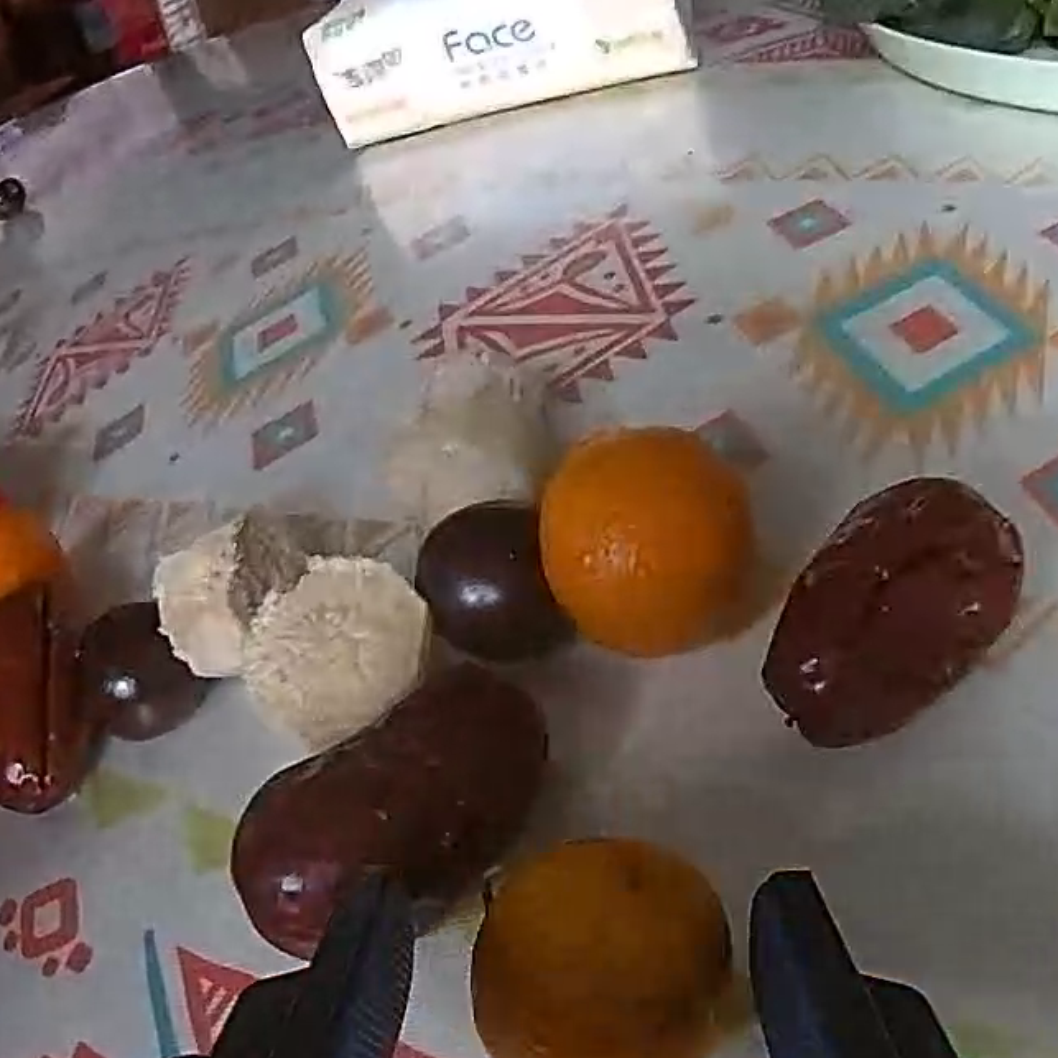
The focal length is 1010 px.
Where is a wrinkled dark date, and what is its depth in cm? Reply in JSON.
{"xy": [895, 606], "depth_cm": 13.2}
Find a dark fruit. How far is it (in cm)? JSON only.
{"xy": [484, 584], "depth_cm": 16.0}
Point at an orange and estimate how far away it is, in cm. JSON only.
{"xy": [649, 525], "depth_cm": 14.4}
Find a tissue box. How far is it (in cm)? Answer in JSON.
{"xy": [584, 12], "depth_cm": 30.5}
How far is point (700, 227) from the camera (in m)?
0.25
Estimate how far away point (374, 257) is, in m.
0.29
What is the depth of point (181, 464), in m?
0.25
